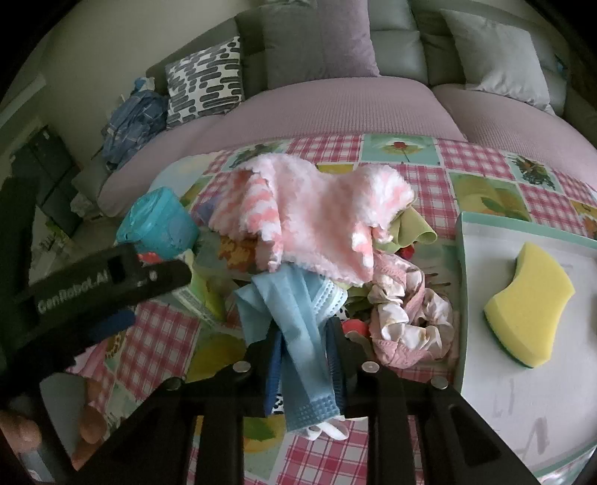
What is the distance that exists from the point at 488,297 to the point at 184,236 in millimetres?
324

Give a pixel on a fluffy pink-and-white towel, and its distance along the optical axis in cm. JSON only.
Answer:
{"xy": [317, 212], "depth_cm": 14.2}

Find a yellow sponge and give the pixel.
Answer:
(530,302)

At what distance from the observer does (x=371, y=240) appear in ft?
0.42

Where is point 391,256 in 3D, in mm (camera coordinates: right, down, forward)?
(65, -5, 159)

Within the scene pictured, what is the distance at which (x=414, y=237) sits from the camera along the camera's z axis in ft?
0.50

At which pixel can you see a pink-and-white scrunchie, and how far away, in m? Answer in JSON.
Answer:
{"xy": [407, 317], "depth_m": 0.140}

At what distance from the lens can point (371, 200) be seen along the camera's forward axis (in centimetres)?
12.5

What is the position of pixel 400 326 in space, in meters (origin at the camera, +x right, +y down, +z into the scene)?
(0.065, 0.042, 0.139)

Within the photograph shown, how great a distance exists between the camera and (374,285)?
155 mm

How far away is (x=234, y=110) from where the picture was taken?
0.62 m

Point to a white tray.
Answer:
(485,373)

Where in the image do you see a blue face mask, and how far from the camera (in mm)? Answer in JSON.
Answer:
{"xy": [295, 298], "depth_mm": 117}

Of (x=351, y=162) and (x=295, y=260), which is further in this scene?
(x=351, y=162)

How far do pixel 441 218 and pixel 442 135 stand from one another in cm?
24.1

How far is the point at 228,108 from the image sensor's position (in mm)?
752

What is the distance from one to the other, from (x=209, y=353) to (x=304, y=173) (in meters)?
0.18

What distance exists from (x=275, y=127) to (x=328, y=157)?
0.22 metres

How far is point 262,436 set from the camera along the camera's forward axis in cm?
14.1

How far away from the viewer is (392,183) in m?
0.14

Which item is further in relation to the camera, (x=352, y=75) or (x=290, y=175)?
(x=352, y=75)

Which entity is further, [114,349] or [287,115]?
[287,115]
